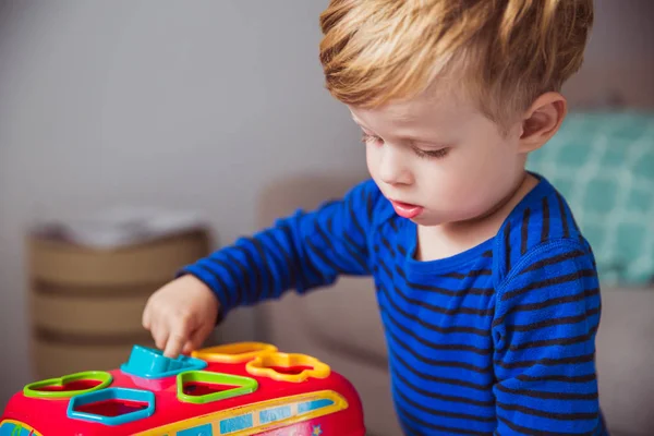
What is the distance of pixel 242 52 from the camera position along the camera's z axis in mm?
2152

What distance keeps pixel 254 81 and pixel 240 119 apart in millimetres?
111

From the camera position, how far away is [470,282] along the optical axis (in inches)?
28.4

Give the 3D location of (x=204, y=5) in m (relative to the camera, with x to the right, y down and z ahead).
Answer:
(-0.32, -0.56, 2.09)

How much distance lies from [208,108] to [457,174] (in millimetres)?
1590

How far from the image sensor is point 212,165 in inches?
85.7

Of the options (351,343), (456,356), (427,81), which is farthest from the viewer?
(351,343)

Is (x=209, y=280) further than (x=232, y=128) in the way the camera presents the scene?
No

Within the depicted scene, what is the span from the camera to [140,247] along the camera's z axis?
167cm

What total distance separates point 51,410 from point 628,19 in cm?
228

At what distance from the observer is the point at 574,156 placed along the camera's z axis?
1621 mm

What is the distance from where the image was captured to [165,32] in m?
2.07

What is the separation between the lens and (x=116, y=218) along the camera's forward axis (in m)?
1.88

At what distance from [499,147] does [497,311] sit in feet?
0.45

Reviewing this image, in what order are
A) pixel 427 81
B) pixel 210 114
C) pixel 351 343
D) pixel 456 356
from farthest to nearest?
pixel 210 114
pixel 351 343
pixel 456 356
pixel 427 81

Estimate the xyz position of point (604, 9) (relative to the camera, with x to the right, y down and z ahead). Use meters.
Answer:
(0.85, -0.64, 2.44)

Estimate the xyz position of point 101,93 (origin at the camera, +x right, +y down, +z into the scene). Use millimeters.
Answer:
(-573, -318, 2025)

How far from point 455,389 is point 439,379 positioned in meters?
0.02

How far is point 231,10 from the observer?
2.11 metres

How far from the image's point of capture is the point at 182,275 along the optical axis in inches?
33.7

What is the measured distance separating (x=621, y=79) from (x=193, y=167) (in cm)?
113

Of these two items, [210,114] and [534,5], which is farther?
[210,114]

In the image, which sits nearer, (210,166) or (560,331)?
(560,331)
